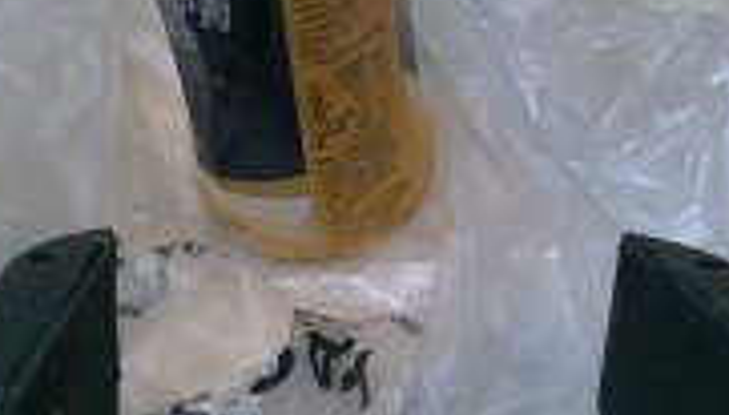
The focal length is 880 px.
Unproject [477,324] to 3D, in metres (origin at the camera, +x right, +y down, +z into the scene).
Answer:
(0.024, 0.026, 0.195)

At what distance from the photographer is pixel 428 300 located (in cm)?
20.3

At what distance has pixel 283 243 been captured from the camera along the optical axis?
0.21 meters

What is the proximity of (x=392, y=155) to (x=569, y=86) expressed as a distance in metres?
0.04

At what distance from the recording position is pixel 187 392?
19.5 centimetres

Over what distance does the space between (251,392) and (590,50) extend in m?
0.11

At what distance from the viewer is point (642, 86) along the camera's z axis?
0.20 m

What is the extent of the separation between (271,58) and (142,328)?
77mm

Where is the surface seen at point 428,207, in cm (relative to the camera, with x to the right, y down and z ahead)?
(1.5, 0.0, 21.6)

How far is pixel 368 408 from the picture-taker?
0.608 feet

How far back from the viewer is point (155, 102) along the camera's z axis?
22.8cm

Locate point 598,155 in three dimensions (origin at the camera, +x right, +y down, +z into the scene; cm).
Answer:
(4.9, -1.1, 19.4)

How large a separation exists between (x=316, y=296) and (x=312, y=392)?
32mm

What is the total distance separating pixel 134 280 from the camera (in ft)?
0.69

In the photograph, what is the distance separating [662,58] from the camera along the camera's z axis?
194 millimetres

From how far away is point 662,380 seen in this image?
0.09 meters
